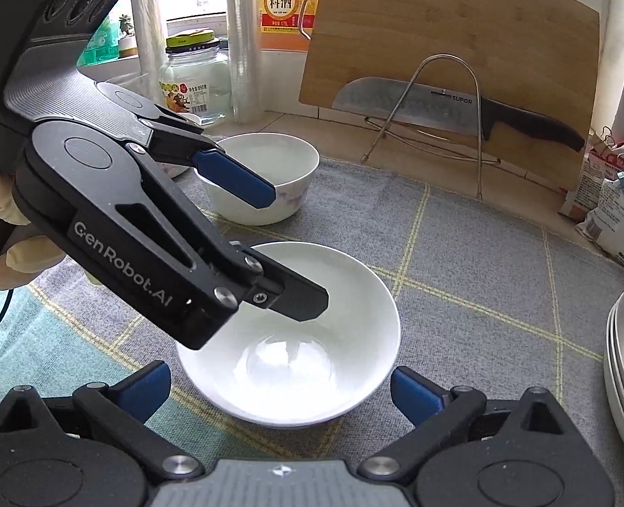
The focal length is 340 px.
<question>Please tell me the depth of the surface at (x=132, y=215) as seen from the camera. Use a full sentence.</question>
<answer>From the look of it, the surface at (x=132, y=215) is 3.3 inches from the camera.</answer>
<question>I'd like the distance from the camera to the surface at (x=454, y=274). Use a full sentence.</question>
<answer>The estimated depth of the surface at (x=454, y=274) from the camera is 10.4 inches.</answer>
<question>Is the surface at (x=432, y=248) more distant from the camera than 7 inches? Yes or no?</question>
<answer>yes</answer>
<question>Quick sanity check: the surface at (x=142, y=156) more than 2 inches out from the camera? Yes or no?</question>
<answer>yes</answer>
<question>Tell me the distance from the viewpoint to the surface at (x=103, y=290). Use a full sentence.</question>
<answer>The camera is separated from the surface at (x=103, y=290) by 9.1 inches.</answer>
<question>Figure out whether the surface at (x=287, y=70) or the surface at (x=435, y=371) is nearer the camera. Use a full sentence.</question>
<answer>In the comparison between the surface at (x=435, y=371) and the surface at (x=287, y=70), the closer to the camera is the surface at (x=435, y=371).</answer>
